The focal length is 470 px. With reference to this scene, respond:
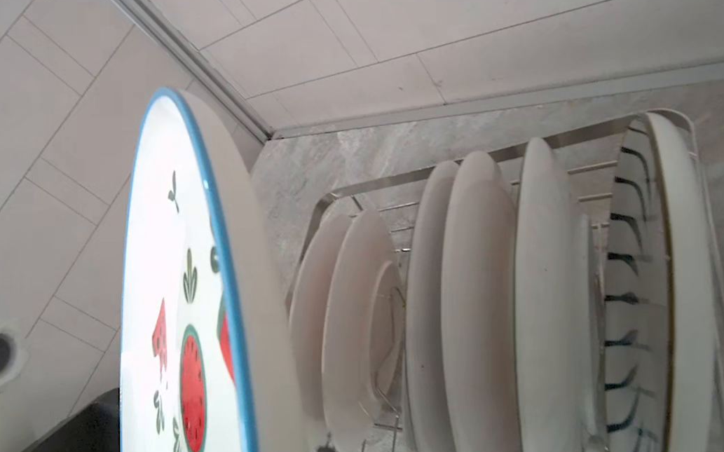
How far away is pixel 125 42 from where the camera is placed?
73.1 centimetres

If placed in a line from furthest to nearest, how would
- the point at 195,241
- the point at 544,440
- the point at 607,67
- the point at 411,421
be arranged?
the point at 607,67 > the point at 411,421 > the point at 544,440 > the point at 195,241

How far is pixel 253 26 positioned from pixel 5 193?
0.439 m

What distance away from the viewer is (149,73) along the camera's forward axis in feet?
2.511

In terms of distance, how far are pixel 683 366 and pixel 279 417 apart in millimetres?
177

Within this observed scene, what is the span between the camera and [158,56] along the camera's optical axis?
2.545 feet

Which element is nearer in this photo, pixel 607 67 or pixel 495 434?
pixel 495 434

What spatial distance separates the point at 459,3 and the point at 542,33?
0.090 meters

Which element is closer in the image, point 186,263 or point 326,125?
point 186,263

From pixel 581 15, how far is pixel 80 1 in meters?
0.697

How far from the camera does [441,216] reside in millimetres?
269

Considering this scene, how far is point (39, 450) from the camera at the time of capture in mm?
236

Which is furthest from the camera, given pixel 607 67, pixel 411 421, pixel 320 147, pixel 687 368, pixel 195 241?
pixel 320 147

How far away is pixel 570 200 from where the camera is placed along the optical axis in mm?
269

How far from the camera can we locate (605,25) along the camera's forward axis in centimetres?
50.4

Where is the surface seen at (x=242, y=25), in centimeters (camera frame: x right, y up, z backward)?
(-19.0, 28.9, -69.9)

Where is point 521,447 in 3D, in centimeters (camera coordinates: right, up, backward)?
(6.7, -9.1, -22.8)

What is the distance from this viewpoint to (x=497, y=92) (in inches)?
24.71

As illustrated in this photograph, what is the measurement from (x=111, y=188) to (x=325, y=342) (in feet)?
1.947

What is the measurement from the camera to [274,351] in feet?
0.241

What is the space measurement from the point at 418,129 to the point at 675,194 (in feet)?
1.497

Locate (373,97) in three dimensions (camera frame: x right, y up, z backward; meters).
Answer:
(0.009, 0.182, -0.731)
